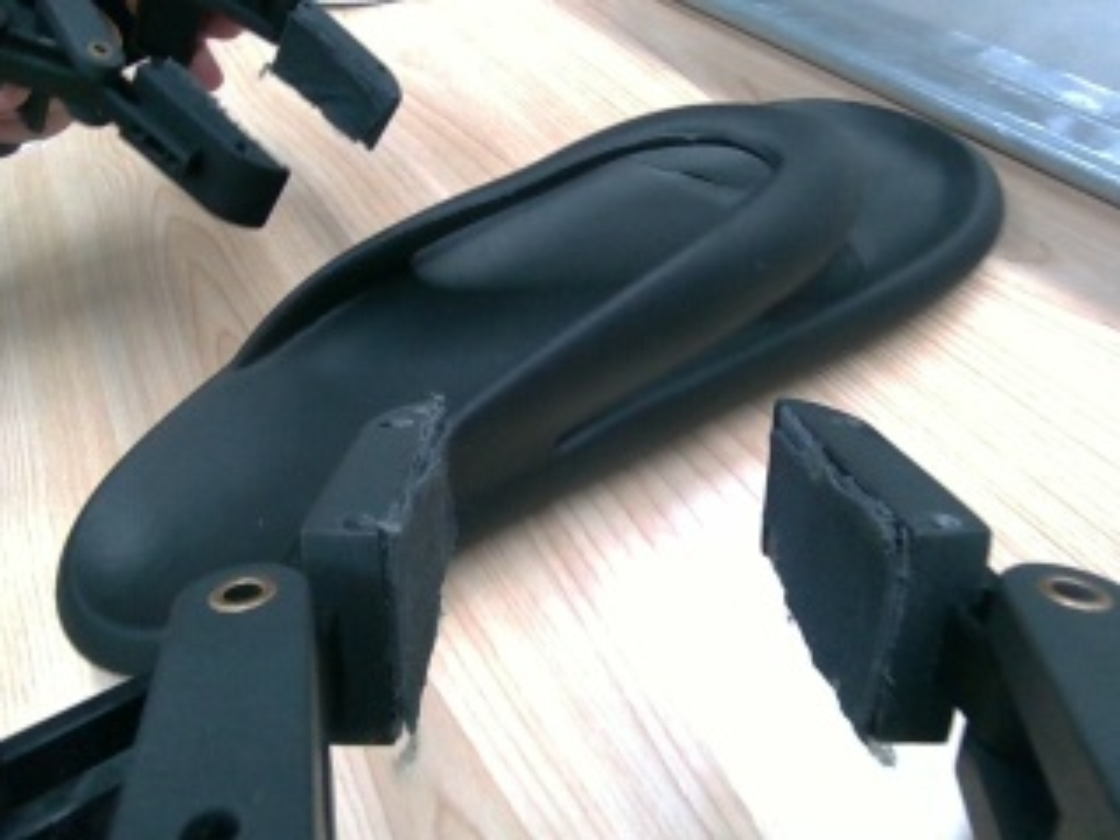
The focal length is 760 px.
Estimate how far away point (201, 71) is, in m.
0.245
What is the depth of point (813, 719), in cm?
16.3
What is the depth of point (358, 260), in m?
0.215
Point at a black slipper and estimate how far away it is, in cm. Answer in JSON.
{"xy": [603, 341], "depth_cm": 17.0}
